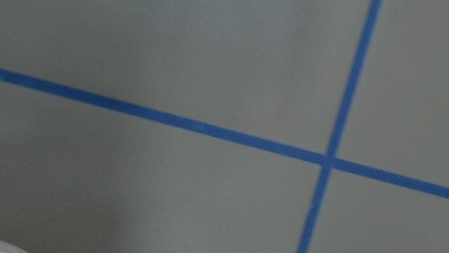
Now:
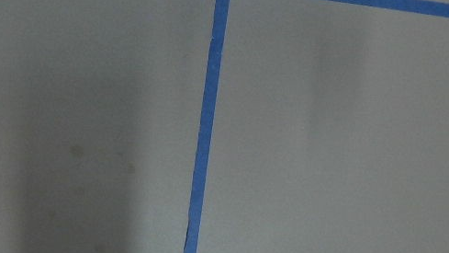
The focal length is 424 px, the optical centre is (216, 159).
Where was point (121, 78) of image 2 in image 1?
[233, 233]
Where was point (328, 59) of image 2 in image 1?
[399, 235]
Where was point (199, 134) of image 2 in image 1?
out of view
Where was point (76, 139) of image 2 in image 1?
out of view
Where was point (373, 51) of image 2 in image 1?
[435, 232]
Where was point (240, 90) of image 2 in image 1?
[327, 252]
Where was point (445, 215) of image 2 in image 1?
out of view
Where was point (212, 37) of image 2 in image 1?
[311, 207]
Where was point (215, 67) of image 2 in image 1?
[310, 232]
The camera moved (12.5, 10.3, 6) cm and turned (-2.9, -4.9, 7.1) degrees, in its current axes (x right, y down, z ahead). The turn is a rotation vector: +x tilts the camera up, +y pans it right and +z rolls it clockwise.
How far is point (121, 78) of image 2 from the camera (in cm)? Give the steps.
Same point in image 1: (233, 233)
Lens distortion: small
Without the rotation = (233, 233) rotated by (2.9, 4.9, -7.1) degrees = (277, 207)
Shift in x = 277 - 121 = 156 px
Pixels from centre = 277 - 216 = 61 px
Depth = (focal length * move right - pixels from centre * move ahead) / shift = (424 * 12.5 - 61 * 6) / 156 = (5300 - 366) / 156 = 4934 / 156 = 31.6 cm
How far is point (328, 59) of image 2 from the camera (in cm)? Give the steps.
Same point in image 1: (399, 235)
Lens distortion: small
Without the rotation = (399, 235) rotated by (2.9, 4.9, -7.1) degrees = (449, 190)
Shift in y = 190 - 59 = 131 px
Pixels from centre = 190 - 159 = 31 px
Depth = (focal length * move down - pixels from centre * move ahead) / shift = (424 * 10.3 - 31 * 6) / 131 = (4367.2 - 186) / 131 = 4181.2 / 131 = 31.9 cm
